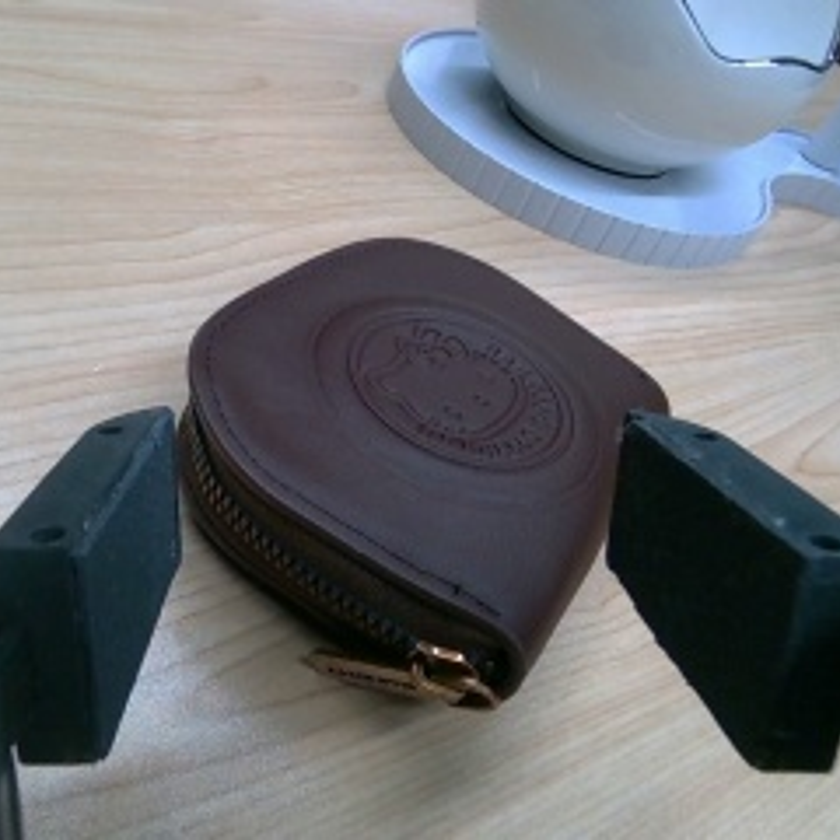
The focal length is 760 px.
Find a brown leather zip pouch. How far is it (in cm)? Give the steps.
Pixel: (411, 404)
Edges: (194, 346), (585, 572)
Size in the image = sqrt((585 - 194)**2 + (572 - 346)**2) = 452 px
Actual size ~ 8.2 cm
Distance from the camera = focal length * actual size / size in the image = 760 * 8.2 / 452 = 13.8 cm
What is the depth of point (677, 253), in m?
0.280
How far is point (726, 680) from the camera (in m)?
0.080
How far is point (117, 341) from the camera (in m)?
0.181
